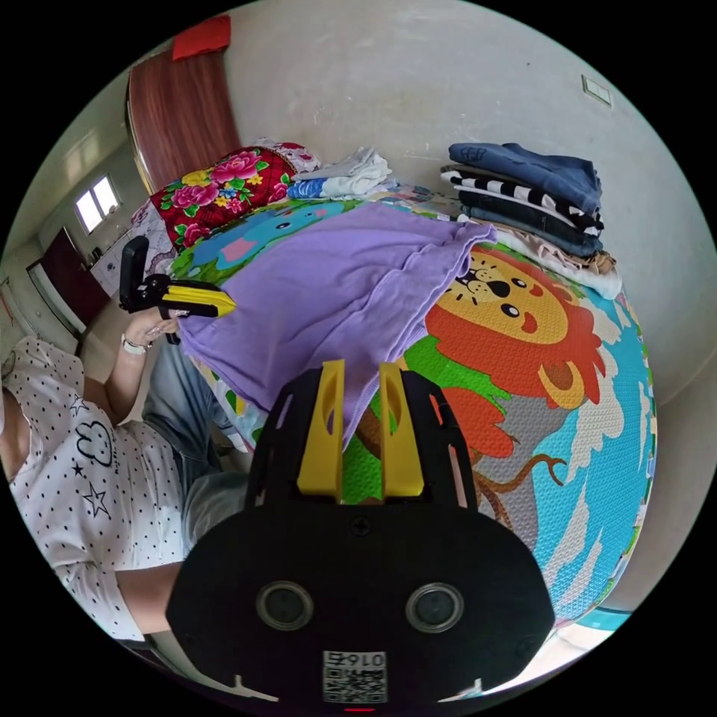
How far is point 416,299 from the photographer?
1.136 ft

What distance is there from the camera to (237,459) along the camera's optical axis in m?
0.954

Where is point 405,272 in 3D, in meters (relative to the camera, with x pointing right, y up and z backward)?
(0.095, 0.196, -0.403)

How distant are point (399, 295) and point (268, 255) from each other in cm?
38.6

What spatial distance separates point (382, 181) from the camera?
2.901 feet

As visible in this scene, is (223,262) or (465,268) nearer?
(465,268)

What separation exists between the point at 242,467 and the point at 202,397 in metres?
0.455

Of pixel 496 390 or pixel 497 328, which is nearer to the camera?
pixel 496 390

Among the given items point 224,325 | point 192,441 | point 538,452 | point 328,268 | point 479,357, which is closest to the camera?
point 538,452

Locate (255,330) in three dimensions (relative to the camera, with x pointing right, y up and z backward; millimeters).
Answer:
(-193, 68, -358)

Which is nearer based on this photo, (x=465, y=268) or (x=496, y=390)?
(x=496, y=390)

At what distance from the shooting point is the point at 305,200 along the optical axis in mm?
893

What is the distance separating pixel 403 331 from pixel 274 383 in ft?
0.674

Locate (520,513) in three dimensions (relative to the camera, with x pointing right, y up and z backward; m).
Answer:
(0.191, -0.174, -0.170)

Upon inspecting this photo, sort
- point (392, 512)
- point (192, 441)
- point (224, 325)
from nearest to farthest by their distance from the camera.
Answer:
point (392, 512) < point (224, 325) < point (192, 441)

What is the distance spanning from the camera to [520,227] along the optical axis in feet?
1.431

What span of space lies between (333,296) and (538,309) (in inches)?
16.83

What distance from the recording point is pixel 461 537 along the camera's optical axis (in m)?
0.041

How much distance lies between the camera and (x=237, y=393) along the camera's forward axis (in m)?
0.300

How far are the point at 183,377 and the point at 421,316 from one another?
32.81 inches

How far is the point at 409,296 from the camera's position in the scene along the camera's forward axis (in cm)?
35.2

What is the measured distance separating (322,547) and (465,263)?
0.521 m

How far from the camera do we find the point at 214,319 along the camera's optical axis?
386 millimetres
